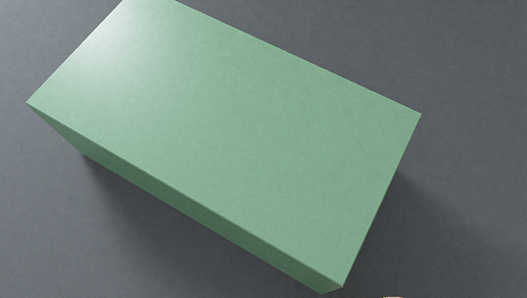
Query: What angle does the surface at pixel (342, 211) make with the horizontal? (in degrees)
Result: 0
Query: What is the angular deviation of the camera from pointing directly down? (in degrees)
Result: 24
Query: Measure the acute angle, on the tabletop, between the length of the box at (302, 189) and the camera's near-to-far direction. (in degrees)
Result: 61
